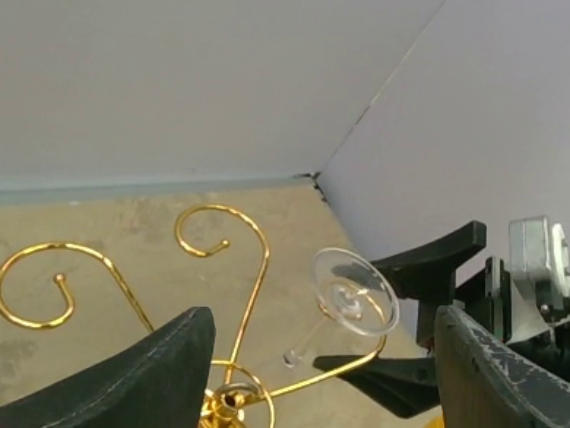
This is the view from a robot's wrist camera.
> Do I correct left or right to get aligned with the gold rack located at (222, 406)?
Left
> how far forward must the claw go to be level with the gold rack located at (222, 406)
4.3cm
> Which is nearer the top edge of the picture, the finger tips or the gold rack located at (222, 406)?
The finger tips
